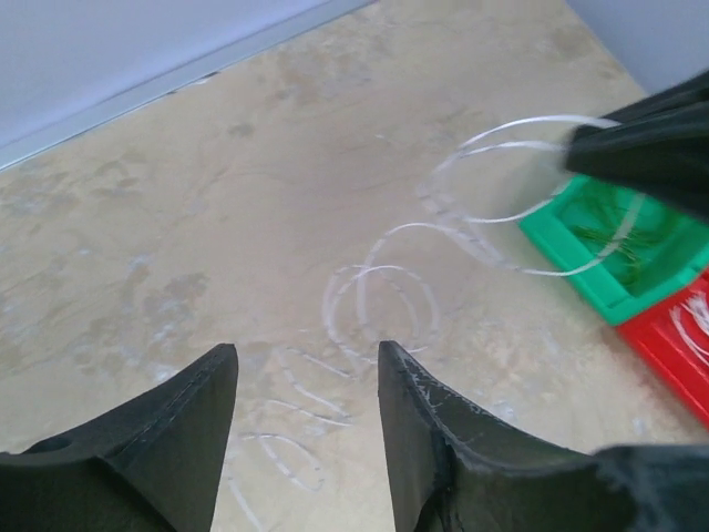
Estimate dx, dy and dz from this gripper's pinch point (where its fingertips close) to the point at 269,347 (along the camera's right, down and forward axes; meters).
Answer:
(-0.058, 0.043, 0.258)

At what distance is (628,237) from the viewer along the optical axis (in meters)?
0.472

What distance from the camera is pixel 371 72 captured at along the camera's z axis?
49.8 cm

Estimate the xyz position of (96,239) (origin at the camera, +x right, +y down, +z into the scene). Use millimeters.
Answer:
(-230, -23, 413)

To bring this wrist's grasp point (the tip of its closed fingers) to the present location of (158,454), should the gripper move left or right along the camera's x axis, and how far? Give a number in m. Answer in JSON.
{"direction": "left", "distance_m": 0.017}

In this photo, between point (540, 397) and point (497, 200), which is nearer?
point (540, 397)

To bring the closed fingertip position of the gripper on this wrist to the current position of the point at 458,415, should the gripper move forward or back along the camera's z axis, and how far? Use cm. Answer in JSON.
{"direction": "back", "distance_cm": 6.0}

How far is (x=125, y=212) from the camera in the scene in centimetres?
42.4

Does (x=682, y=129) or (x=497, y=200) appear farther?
(x=497, y=200)

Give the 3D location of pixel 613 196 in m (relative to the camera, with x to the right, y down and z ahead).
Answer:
(0.257, -0.069, 0.484)

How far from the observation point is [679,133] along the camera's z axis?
148mm

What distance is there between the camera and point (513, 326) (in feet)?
1.433

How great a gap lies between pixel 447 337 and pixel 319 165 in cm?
20.0

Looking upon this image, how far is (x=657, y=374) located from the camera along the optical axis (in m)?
0.420

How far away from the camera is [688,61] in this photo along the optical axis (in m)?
0.513

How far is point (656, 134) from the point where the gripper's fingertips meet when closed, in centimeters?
12.9

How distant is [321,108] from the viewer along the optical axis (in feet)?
1.571

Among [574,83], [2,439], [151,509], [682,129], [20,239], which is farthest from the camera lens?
[574,83]

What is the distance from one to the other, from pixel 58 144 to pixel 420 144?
13.72 inches

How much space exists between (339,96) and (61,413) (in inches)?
15.09

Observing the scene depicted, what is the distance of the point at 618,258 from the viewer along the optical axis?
463 millimetres

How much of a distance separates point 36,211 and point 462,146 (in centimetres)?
40.8

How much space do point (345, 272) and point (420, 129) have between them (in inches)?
6.71

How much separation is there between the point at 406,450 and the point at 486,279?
0.368 meters

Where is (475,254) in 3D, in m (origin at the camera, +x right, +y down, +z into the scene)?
(0.113, -0.011, 0.453)

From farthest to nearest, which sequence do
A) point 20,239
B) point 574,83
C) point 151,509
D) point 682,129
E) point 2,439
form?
point 574,83 > point 20,239 > point 2,439 > point 682,129 > point 151,509
